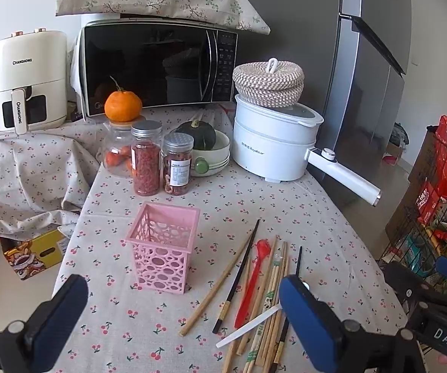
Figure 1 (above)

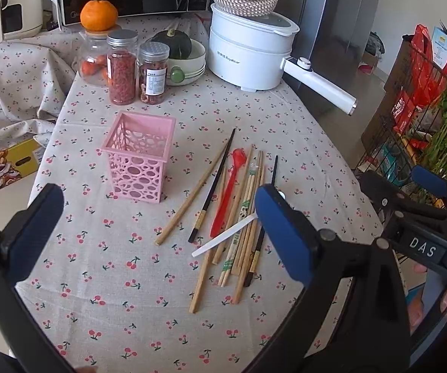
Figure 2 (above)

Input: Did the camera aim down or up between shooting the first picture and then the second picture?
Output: Down.
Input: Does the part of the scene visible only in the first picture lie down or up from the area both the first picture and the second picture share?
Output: Up.
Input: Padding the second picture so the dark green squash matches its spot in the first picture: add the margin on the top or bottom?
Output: Top.
